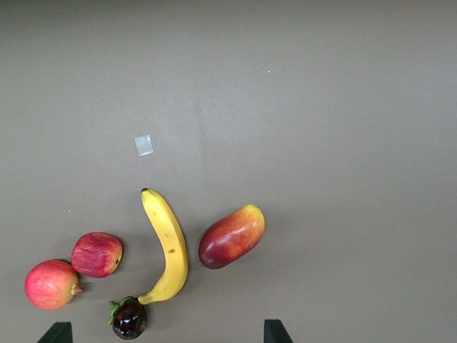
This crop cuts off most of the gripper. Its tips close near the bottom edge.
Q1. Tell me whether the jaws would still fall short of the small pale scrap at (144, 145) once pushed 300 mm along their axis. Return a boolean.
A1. true

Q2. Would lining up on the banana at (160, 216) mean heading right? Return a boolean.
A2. false

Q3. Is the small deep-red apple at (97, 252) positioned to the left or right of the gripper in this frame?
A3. left

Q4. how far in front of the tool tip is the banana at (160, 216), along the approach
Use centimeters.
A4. approx. 34.4 cm

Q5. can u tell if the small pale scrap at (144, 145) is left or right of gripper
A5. left

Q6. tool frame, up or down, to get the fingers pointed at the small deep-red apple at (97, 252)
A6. down

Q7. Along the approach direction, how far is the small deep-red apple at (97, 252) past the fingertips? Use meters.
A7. approx. 0.323 m

